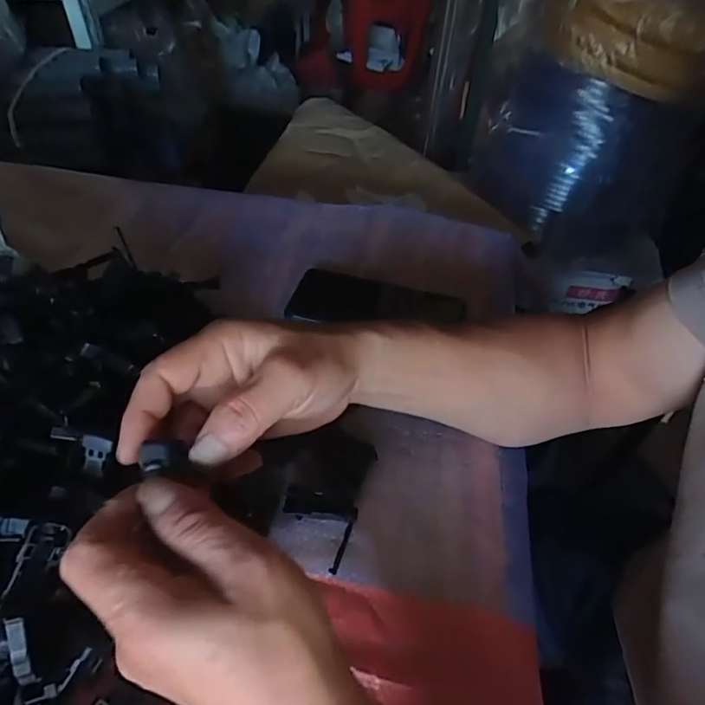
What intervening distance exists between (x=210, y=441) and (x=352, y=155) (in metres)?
0.996

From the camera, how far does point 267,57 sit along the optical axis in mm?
1940

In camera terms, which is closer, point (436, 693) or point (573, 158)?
point (436, 693)

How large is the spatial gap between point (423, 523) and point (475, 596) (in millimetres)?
53

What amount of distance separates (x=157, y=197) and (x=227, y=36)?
4.088 feet

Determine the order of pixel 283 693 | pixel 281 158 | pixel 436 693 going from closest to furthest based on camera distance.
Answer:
pixel 283 693 < pixel 436 693 < pixel 281 158

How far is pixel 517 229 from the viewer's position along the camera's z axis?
3.373 ft

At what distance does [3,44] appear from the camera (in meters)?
0.813

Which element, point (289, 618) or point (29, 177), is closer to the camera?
point (289, 618)

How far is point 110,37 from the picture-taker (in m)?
0.996

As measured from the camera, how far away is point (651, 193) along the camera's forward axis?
0.713 meters

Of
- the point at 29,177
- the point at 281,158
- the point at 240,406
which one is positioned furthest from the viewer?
the point at 281,158

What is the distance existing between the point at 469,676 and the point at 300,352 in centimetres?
20.7

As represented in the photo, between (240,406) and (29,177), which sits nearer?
(240,406)

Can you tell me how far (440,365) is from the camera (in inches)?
13.06

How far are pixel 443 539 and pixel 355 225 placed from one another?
36.8 centimetres

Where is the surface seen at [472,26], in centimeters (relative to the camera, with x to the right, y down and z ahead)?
(24.6, -67.0, 103.5)

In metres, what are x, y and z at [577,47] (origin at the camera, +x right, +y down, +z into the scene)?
(0.345, -0.468, 0.772)

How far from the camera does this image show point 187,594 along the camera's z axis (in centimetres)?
18.6

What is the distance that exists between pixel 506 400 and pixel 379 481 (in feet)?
0.344

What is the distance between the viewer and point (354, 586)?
31.2 cm

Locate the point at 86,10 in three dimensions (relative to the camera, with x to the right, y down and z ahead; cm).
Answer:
(-46.8, -60.0, 88.4)
